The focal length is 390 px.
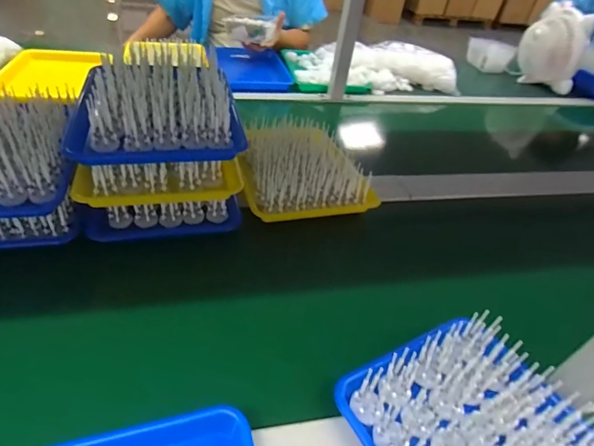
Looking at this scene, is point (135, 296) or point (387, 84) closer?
point (135, 296)

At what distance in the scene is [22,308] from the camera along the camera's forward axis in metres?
0.632

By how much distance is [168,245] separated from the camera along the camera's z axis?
2.422 feet

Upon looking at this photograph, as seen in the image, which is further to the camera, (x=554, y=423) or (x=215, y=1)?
(x=215, y=1)

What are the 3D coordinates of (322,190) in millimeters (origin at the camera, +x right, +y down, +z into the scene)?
(46, -61, 726)

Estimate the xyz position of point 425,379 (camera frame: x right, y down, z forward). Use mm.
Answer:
(154, 189, 485)

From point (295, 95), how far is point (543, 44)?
2.812 feet

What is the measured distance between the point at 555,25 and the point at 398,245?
0.868 meters

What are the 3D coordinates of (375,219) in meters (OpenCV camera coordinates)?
(0.260, -0.013, 1.330)

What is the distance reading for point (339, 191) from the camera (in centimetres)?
73.3

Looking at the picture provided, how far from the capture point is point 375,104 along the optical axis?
1258 millimetres

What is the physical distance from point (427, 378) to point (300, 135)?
1.769 ft

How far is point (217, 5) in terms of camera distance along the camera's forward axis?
1.370 m

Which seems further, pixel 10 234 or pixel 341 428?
pixel 10 234

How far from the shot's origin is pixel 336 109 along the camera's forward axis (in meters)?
1.182

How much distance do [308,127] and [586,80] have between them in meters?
1.004

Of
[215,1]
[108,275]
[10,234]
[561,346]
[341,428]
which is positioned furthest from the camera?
[215,1]

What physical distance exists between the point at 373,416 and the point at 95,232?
1.543 ft

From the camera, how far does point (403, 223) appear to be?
129.3cm

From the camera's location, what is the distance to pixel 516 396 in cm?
46.7

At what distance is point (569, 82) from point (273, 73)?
37.56 inches

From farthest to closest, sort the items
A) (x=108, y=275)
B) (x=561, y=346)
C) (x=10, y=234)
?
(x=108, y=275) > (x=10, y=234) > (x=561, y=346)

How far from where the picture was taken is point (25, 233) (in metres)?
0.562
